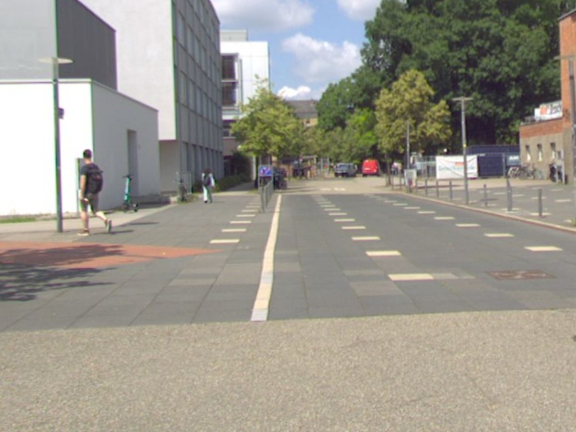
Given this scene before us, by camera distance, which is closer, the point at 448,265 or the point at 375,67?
the point at 448,265

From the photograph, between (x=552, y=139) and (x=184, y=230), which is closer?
(x=184, y=230)

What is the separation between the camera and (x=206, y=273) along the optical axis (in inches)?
461

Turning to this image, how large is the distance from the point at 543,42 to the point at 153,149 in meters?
39.2

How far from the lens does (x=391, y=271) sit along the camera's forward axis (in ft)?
37.7

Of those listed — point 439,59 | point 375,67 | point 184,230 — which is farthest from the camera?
point 375,67

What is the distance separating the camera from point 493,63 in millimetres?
64029

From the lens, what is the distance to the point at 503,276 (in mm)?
10587

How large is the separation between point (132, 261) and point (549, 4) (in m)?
64.3

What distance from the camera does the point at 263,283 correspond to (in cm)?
1060

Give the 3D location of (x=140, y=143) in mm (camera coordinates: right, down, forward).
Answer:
(-6516, -3241, 38091)

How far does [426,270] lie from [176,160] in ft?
128

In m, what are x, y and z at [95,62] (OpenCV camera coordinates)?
(-8.19, -6.51, 36.65)

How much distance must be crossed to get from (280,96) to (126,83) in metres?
8.59

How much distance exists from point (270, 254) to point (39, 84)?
17.0m

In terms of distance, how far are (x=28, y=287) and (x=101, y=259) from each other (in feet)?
10.3

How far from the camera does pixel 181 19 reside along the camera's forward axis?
52743 millimetres

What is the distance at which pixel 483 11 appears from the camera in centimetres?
6489

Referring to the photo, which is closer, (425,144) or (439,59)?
(425,144)

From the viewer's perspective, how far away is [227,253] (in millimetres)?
14639

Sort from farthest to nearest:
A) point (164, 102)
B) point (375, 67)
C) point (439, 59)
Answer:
point (375, 67), point (439, 59), point (164, 102)

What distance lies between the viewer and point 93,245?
17.0m

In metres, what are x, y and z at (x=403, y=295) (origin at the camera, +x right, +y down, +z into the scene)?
(1.32, 0.88, 9.15)
